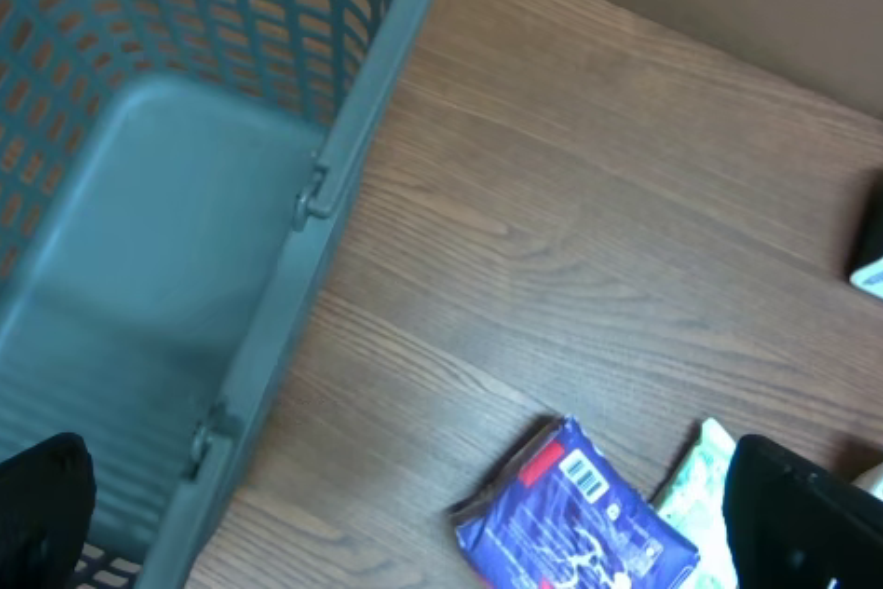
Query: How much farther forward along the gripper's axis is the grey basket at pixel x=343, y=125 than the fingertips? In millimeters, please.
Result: 169
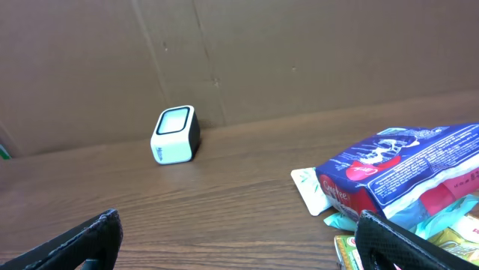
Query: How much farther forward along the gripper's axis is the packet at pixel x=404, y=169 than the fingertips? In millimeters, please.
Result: 98
